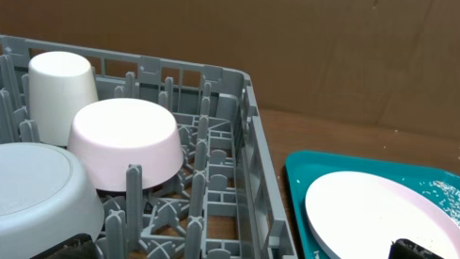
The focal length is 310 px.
If the white cup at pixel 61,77 were slid left in the camera's view with the gripper held still, would the two get closer? Format: JSON
=> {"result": "no"}
Of the left or right border of the picture, which does the white cup sit nearer to? Format: JSON
=> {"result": "left"}
To centre the bowl at pixel 22,202 in the photo, should the camera be panned right or left? Format: JSON
=> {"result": "left"}
